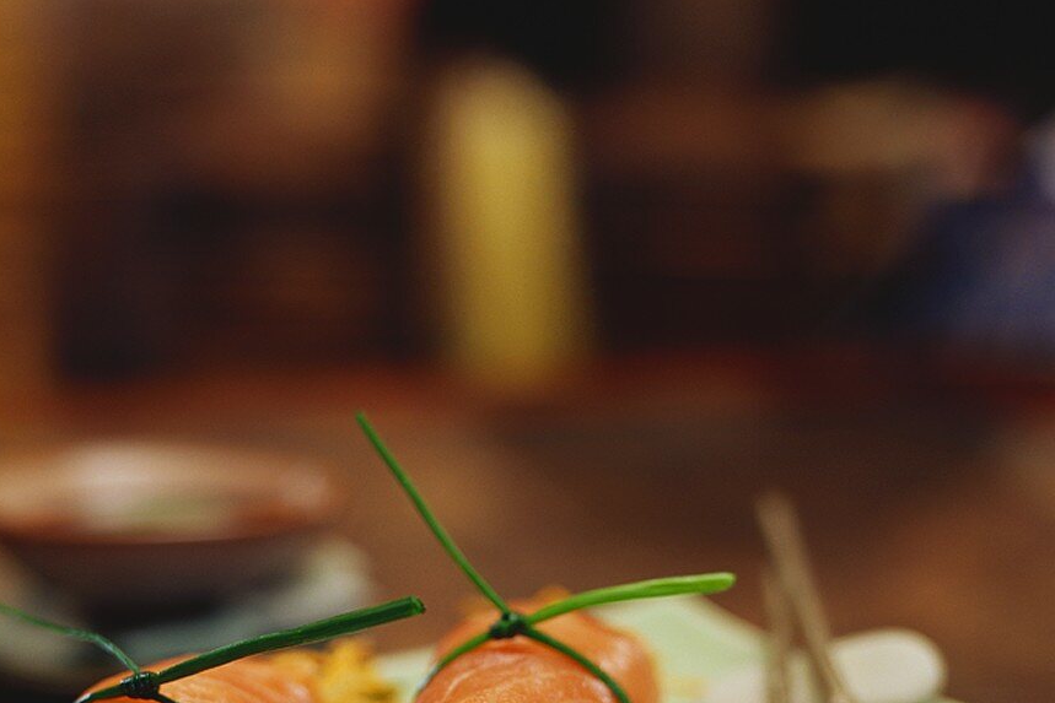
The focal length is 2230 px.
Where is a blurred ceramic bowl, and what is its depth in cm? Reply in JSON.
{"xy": [151, 518], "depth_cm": 74.8}
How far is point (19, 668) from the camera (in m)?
0.635
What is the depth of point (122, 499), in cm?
75.1
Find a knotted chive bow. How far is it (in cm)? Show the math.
Location: (550, 611)
Edge pixels: (355, 418), (631, 702)
Apparent size = sqrt((631 - 355)**2 + (702 - 418)**2) = 396 px
Physical size ~ 8.4 cm
Depth = focal length * physical size / apparent size = 2230 * 8.4 / 396 = 47.3 cm
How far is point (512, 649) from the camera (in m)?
0.478
